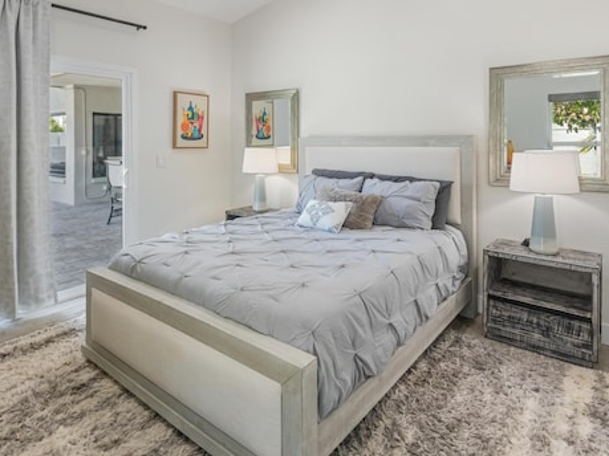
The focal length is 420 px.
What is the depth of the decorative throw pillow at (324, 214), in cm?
299.4
